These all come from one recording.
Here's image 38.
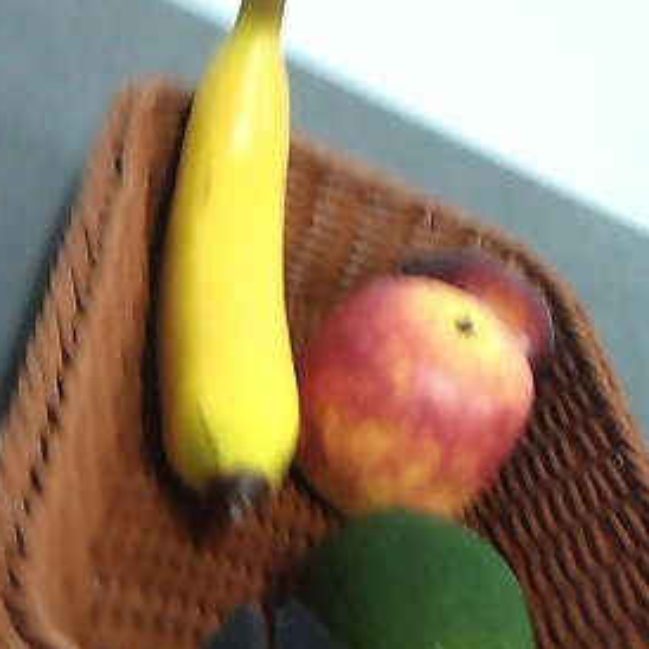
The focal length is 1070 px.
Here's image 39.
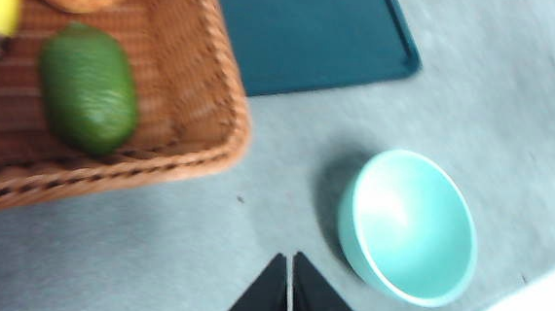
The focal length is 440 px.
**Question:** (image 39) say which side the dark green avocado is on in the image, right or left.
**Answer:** left

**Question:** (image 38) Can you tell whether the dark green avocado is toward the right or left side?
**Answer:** right

